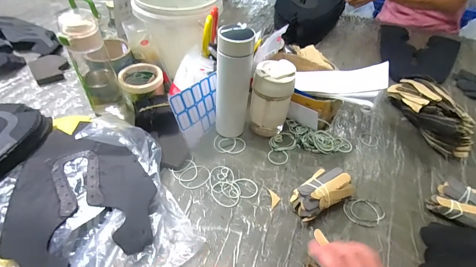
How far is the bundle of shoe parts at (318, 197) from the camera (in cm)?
46.6
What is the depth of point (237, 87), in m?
0.483
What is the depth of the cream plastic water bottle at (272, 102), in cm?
54.7
